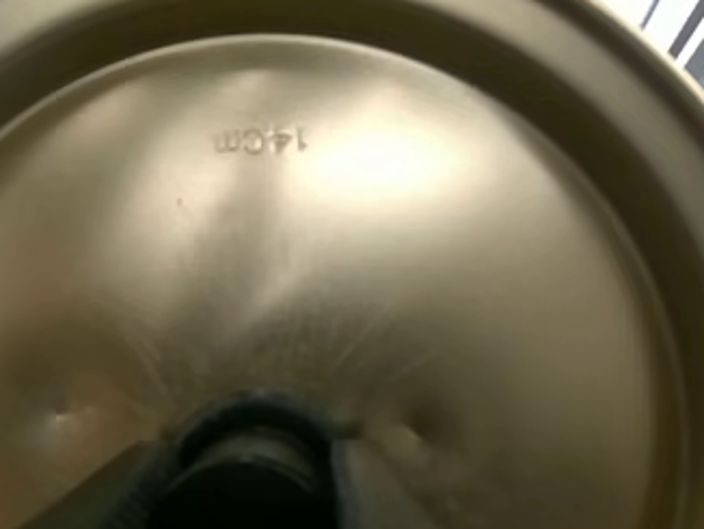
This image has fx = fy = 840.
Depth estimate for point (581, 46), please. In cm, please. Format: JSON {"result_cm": 15.3}
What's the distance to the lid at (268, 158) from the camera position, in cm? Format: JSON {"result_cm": 15.6}
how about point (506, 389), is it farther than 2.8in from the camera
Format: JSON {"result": true}
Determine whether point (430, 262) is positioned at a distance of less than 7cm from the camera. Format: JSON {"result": false}
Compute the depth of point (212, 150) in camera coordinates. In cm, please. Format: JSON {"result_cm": 15.6}
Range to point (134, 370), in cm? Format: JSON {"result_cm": 15.1}
